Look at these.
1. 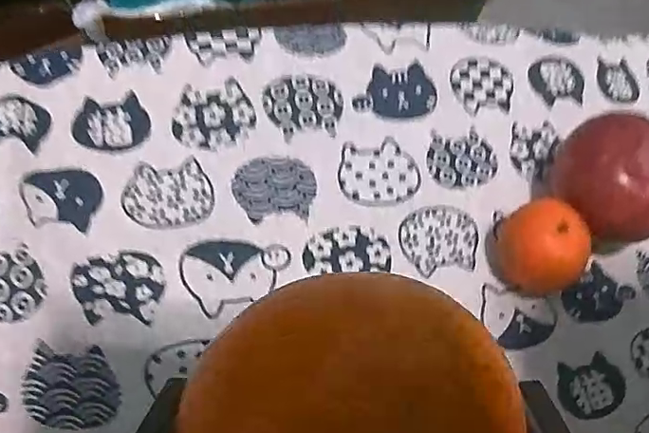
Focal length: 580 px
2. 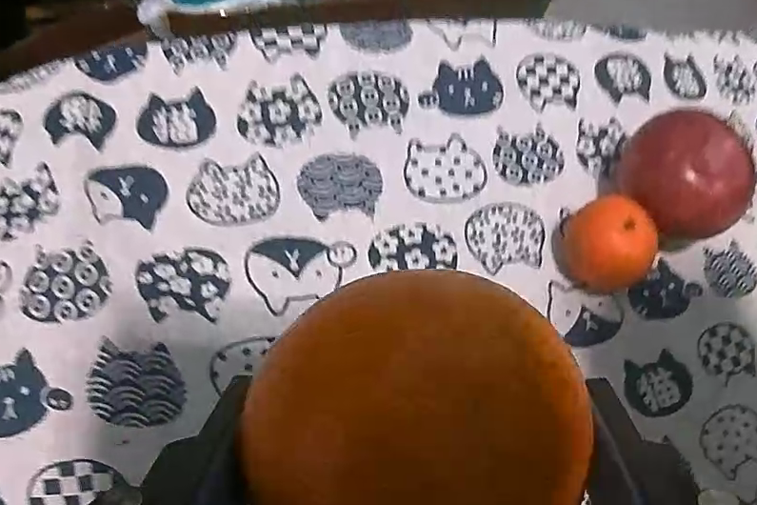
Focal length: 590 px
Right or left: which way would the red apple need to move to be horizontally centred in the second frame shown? Left
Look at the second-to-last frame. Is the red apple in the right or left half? Right
